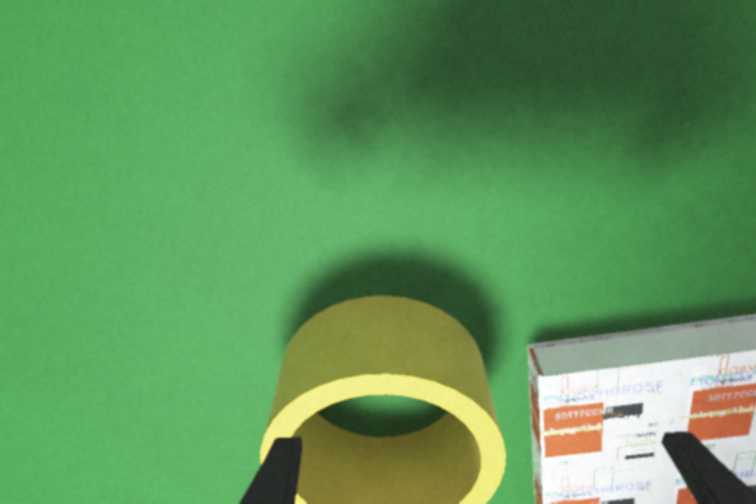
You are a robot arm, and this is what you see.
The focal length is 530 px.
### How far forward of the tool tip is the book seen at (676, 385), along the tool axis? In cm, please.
Along where the gripper points, the separation between its tips and the book seen at (676, 385) is 6.3 centimetres.

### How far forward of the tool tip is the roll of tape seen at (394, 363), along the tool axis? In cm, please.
Along where the gripper points, the separation between its tips and the roll of tape seen at (394, 363) is 4.5 centimetres.

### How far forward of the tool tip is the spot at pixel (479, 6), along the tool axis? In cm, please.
Along where the gripper points, the separation between its tips and the spot at pixel (479, 6) is 8.7 centimetres.

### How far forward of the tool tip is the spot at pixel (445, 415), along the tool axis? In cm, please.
Along where the gripper points, the separation between its tips and the spot at pixel (445, 415) is 8.6 centimetres.

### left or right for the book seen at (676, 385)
The side of the gripper that the book seen at (676, 385) is on is the right.

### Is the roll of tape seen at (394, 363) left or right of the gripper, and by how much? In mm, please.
To line the gripper up with the roll of tape seen at (394, 363), it needs to move 22 millimetres to the left.

